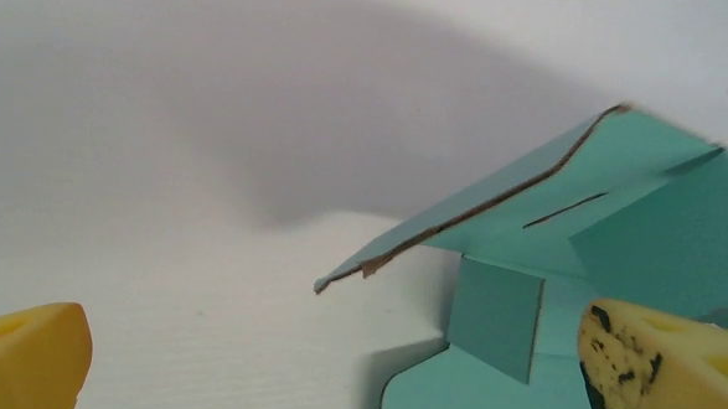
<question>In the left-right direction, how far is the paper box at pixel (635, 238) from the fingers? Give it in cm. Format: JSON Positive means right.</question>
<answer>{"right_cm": 9.7}</answer>
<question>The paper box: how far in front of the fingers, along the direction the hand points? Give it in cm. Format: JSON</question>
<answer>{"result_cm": 6.0}</answer>
